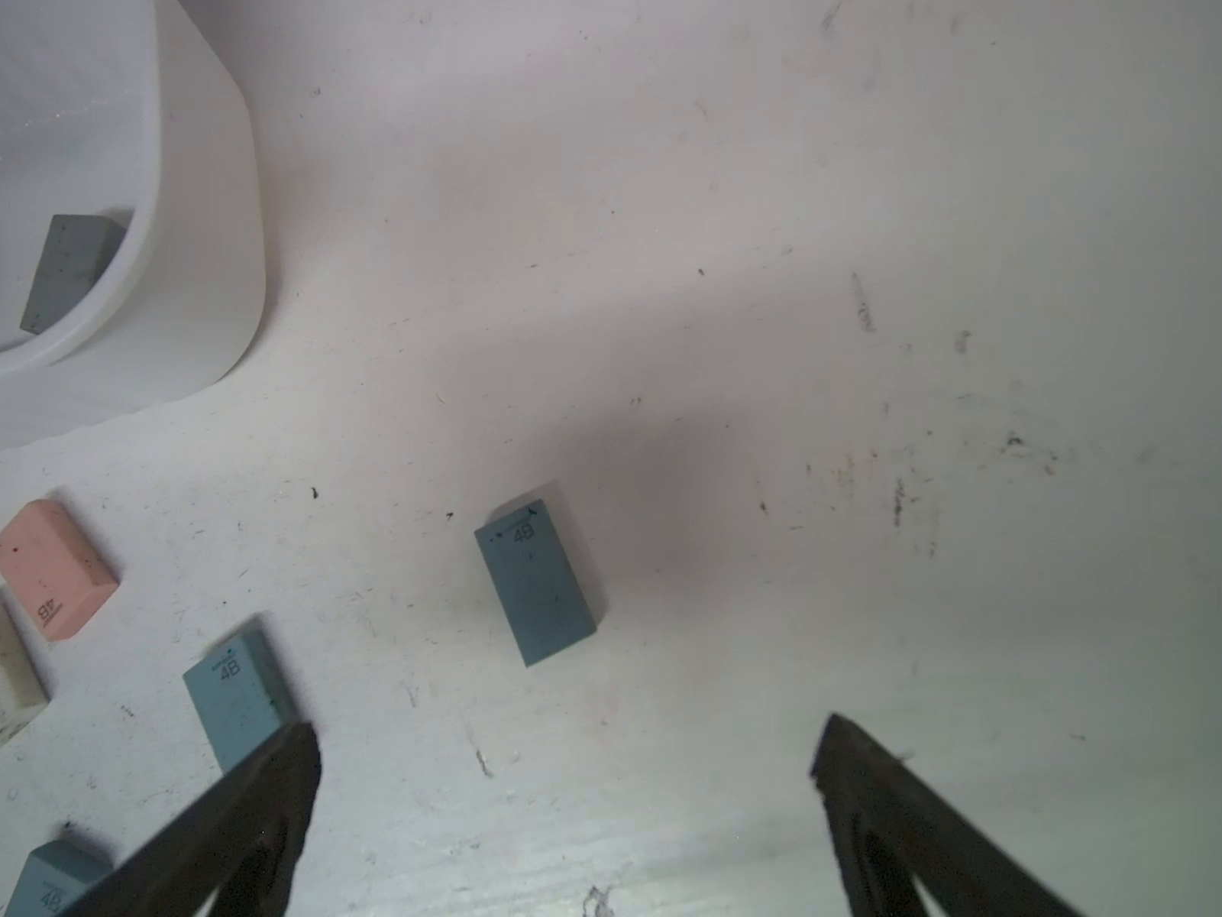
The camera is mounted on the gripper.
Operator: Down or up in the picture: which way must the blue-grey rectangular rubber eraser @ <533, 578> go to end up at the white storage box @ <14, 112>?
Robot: up
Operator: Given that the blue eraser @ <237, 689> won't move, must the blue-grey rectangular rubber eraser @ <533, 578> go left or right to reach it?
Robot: left
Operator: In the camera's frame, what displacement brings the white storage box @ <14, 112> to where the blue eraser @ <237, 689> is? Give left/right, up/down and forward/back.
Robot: 0.131 m right, then 0.211 m down, then 0.053 m back
